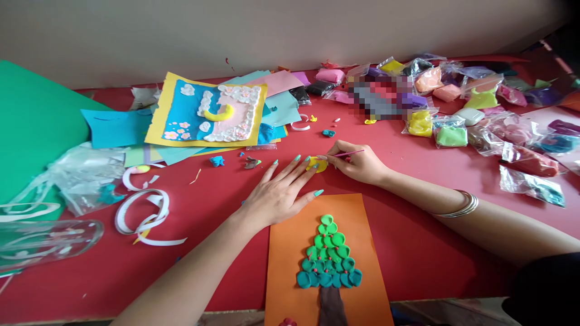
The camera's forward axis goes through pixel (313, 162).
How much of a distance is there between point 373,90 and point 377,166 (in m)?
0.260

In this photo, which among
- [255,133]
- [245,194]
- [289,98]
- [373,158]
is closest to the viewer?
[373,158]

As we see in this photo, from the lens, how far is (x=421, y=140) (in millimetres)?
285

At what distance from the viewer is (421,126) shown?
28.2cm

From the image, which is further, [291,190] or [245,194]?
[245,194]

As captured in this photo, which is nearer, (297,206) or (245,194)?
(297,206)

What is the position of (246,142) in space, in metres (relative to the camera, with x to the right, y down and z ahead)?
(-0.135, -0.054, 0.289)

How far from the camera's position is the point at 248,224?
191 mm

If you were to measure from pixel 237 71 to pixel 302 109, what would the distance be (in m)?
0.250

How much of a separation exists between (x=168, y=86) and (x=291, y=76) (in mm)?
269

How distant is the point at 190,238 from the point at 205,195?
0.084m

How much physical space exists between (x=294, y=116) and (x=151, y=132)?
0.940 ft

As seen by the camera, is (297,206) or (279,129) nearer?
(297,206)

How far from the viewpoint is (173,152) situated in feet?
0.995

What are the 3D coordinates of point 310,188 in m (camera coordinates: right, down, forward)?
(-0.006, 0.057, 0.242)

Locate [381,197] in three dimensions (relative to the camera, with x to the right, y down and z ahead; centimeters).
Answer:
(10.9, 7.4, 23.4)

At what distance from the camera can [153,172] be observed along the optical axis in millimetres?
289

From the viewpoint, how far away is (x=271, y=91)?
0.351 m

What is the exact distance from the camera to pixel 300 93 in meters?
0.346

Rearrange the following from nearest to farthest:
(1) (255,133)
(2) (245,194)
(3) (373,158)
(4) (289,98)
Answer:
(3) (373,158) → (2) (245,194) → (1) (255,133) → (4) (289,98)

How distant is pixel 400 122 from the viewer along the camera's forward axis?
1.001 ft

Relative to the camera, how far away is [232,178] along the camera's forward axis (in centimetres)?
26.5

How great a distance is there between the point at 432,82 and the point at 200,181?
562 mm
